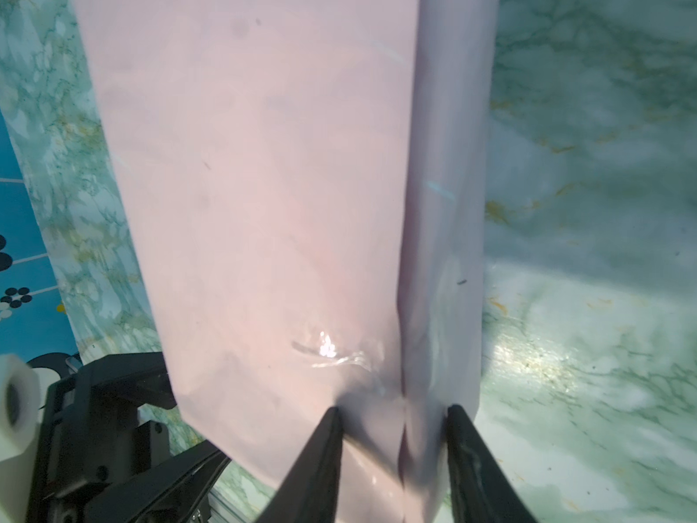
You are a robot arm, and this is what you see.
1. Please report the distance between the lens and the spot at pixel (x=124, y=285). (in cm) Answer in a sentence.
By my estimate, the spot at pixel (x=124, y=285) is 37.9 cm from the camera.
2. Distance of the spot at pixel (x=185, y=407) from the lens in cm? Answer in a sentence.
The spot at pixel (x=185, y=407) appears at a camera distance of 15.9 cm.
3. Find which of the spot at pixel (x=518, y=190) and the spot at pixel (x=95, y=200) lies farther from the camera. Answer in a sentence.
Between the spot at pixel (x=518, y=190) and the spot at pixel (x=95, y=200), the one lying at greater depth is the spot at pixel (x=95, y=200).
4. Does the spot at pixel (x=127, y=191) appear deeper in the image than the spot at pixel (x=107, y=223)? Answer yes or no.
No.
5. What depth would a depth sensor at the camera report for the spot at pixel (x=45, y=483) in cm? Answer in a sentence.
The spot at pixel (x=45, y=483) is at a depth of 18.5 cm.
